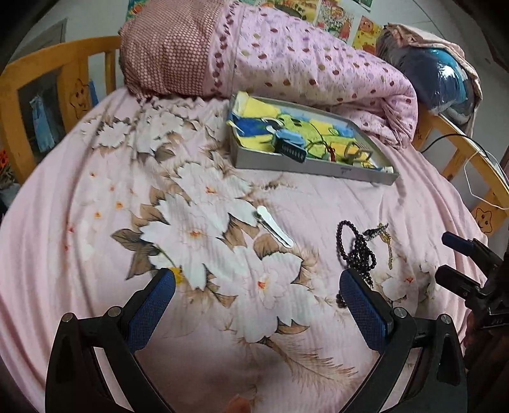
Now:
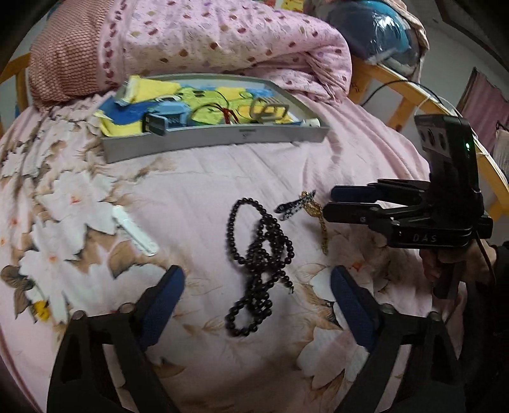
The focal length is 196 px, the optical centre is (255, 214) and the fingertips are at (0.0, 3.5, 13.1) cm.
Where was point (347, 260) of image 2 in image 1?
[403, 276]
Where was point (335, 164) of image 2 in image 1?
[400, 206]
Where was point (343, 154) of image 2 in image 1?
[406, 198]
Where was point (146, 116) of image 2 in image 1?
[282, 141]
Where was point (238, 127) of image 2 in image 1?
[341, 165]
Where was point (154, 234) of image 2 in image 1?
[291, 233]
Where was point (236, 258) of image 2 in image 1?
[344, 259]
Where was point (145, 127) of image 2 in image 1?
[276, 148]
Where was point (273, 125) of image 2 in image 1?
[363, 168]
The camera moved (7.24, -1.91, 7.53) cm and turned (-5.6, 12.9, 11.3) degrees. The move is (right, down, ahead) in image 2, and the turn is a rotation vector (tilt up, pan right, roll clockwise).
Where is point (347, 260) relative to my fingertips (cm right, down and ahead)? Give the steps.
In image 1: (403, 276)
Lens distortion: too large to triangulate
Depth by eye ~ 17.2 cm
Right of the camera ~ 8.9 cm
Down from the camera ~ 4.6 cm
From the fingertips = (right, down, depth) - fingertips = (8.9, 4.6, 17.2) - (0.0, 3.5, 13.1) = (8.9, 1.1, 4.1) cm
Between the fingers? no
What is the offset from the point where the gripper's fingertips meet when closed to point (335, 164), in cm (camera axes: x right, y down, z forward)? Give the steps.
In image 1: (400, 206)
Lens distortion: too large to triangulate
Depth by eye ~ 27.4 cm
Right of the camera ~ 12.2 cm
Down from the camera ~ -7.5 cm
From the fingertips = (right, down, depth) - fingertips = (12.2, -7.5, 27.4) - (0.0, 3.5, 13.1) = (12.2, -11.0, 14.3) cm
Between the fingers? no
